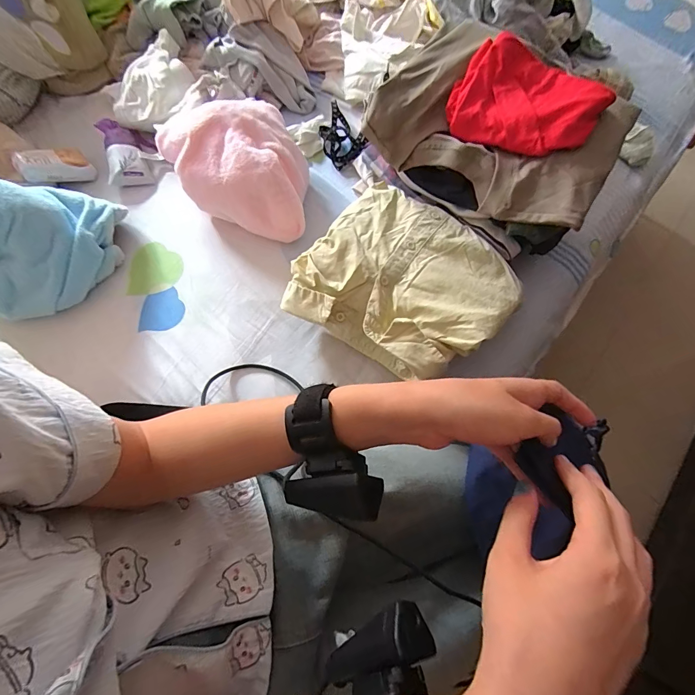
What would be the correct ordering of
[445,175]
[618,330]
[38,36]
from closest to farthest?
[445,175] < [38,36] < [618,330]

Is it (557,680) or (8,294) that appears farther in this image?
(8,294)

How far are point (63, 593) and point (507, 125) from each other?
0.597 m

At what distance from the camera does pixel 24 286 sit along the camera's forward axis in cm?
48.3

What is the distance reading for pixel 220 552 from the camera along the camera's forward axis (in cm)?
32.4

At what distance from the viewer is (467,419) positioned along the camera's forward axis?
22.8 cm

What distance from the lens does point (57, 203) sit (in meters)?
0.490

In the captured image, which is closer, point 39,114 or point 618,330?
point 39,114

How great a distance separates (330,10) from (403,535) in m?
0.968

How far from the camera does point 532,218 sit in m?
0.477

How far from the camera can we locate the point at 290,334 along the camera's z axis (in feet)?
1.754

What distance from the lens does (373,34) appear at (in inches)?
29.00

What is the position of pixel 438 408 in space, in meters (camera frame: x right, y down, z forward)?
(0.056, 0.037, 0.230)

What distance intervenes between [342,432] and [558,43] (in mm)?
896

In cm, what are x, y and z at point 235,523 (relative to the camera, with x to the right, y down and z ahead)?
(-10.4, 16.4, 35.1)

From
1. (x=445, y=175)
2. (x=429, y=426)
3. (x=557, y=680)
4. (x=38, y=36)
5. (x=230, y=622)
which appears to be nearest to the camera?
(x=557, y=680)

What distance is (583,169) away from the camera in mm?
459

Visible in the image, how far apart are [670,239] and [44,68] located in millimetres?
1868

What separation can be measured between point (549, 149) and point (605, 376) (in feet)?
3.480

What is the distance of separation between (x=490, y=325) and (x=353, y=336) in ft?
0.569

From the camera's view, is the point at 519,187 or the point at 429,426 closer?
the point at 429,426

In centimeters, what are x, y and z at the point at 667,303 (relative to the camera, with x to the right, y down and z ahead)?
(120.8, -16.6, 141.6)

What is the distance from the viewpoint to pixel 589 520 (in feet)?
0.680
